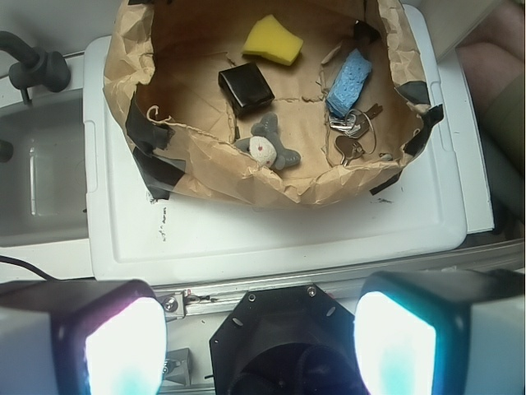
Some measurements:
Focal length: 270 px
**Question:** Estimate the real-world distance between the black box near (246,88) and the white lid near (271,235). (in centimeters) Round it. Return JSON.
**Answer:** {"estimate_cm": 15}

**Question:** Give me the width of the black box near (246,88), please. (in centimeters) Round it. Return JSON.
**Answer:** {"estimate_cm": 4}

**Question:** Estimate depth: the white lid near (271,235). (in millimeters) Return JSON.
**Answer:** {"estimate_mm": 287}

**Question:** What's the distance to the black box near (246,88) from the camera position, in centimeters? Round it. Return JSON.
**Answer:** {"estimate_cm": 27}

